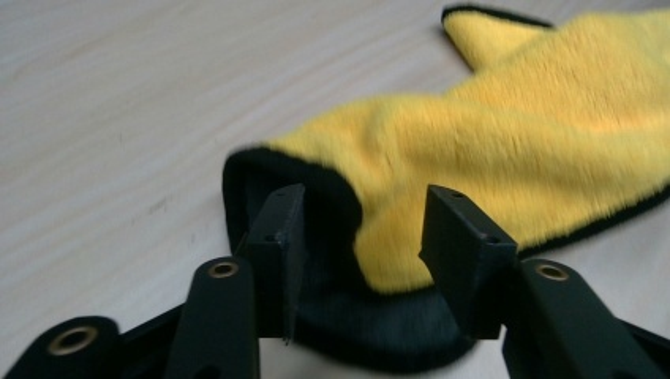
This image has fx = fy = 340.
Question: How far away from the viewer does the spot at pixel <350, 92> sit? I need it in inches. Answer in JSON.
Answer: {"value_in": 8.4}

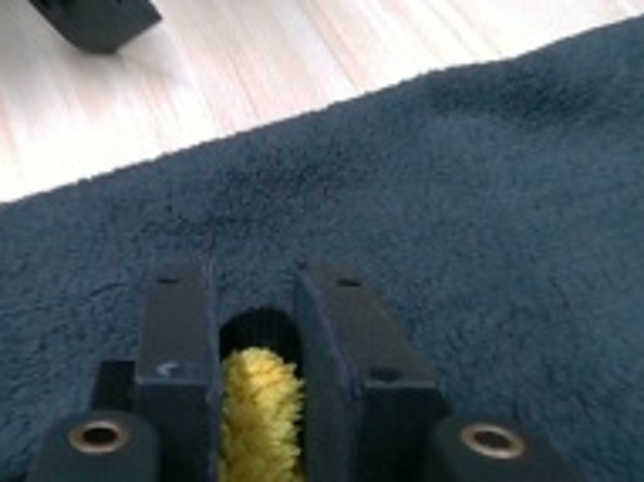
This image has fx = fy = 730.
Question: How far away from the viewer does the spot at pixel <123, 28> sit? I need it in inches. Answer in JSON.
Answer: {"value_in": 6.7}

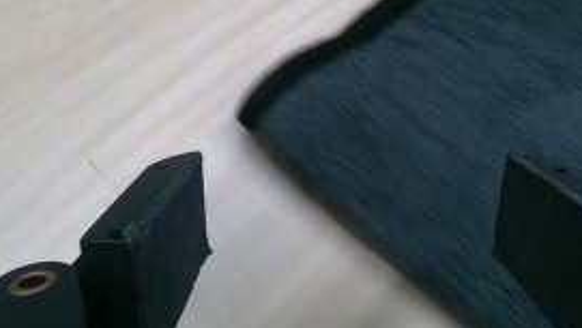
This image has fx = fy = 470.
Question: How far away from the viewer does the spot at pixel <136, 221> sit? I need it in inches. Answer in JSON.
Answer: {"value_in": 2.8}

